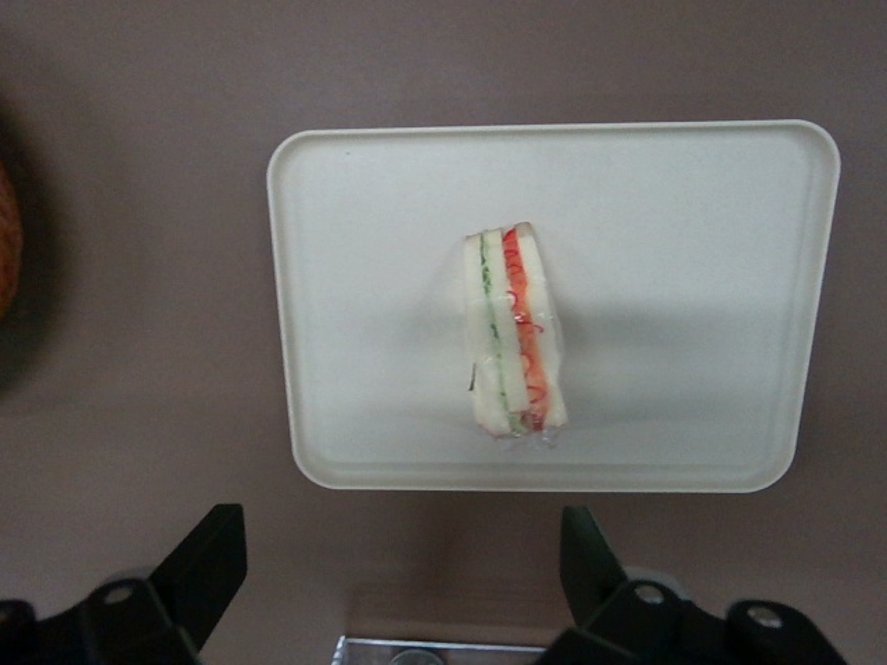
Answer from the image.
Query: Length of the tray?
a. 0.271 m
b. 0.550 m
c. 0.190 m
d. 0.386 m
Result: d. 0.386 m
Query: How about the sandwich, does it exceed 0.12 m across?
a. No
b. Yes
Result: a. No
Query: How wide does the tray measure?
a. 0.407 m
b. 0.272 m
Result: b. 0.272 m
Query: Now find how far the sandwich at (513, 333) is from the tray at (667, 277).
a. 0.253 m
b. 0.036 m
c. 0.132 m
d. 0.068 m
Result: c. 0.132 m
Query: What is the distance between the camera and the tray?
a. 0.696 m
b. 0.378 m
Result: b. 0.378 m
